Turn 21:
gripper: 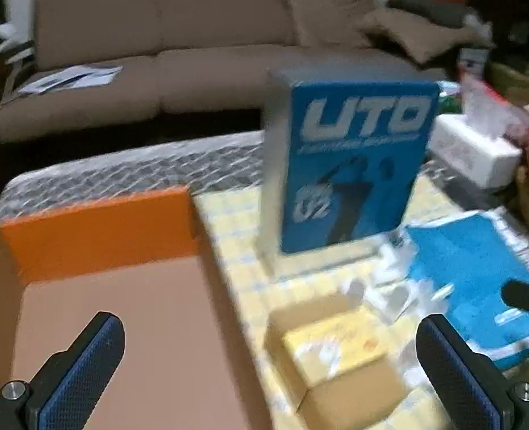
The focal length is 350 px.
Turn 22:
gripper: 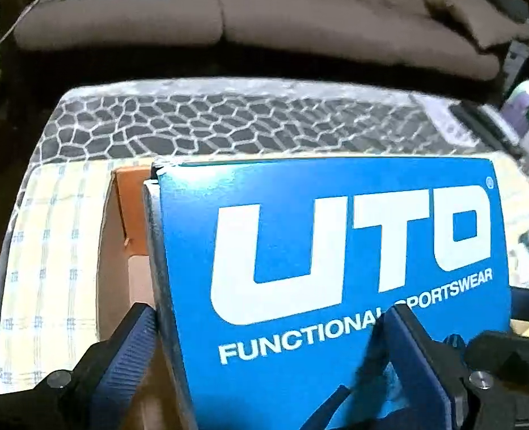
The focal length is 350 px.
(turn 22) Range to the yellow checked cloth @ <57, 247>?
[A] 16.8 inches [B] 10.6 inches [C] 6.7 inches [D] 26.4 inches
B

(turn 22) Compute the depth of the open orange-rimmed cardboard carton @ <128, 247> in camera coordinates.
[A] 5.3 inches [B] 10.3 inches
B

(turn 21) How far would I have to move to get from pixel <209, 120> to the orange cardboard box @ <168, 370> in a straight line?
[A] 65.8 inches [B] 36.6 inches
B

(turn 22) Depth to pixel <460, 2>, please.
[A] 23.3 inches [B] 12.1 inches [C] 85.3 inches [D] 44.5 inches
D

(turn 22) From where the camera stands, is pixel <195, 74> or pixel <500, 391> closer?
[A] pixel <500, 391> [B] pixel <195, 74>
A

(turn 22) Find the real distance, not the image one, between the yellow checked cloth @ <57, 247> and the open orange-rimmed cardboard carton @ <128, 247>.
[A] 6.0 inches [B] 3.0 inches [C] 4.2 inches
B

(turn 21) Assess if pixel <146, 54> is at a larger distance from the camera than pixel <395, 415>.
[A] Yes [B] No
A

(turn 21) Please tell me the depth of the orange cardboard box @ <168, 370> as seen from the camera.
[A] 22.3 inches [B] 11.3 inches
B

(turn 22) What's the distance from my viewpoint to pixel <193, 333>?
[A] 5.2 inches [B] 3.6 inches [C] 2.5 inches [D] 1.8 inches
B

